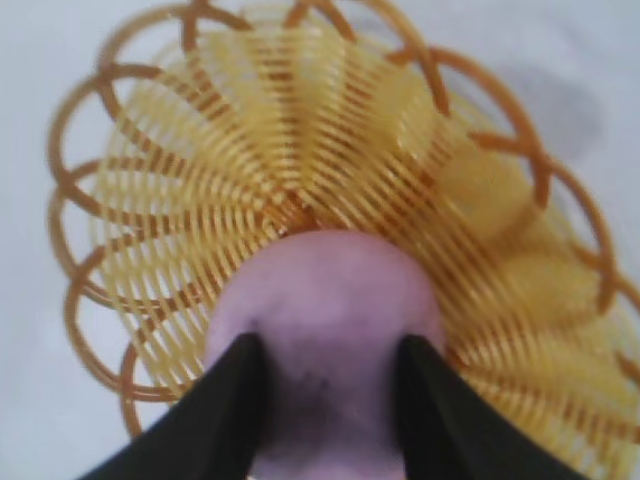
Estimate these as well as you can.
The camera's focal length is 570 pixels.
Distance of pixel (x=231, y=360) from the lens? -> It's about 4.2 in away.
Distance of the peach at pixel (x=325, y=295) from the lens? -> It's about 4.7 in away.
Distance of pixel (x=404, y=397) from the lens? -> It's about 4.5 in away.
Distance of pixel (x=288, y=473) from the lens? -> It's about 4.7 in away.
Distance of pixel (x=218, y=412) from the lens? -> It's about 3.5 in away.
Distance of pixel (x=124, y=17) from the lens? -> It's about 7.1 in away.
